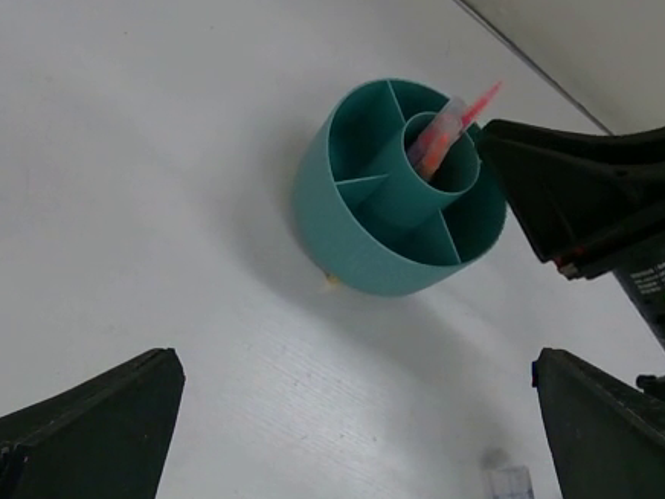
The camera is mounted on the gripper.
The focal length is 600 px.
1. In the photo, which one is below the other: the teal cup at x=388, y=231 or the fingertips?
the fingertips
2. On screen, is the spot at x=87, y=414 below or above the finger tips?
below
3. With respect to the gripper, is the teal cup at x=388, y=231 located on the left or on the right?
right
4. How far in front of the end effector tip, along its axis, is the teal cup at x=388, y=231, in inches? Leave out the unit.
9.4
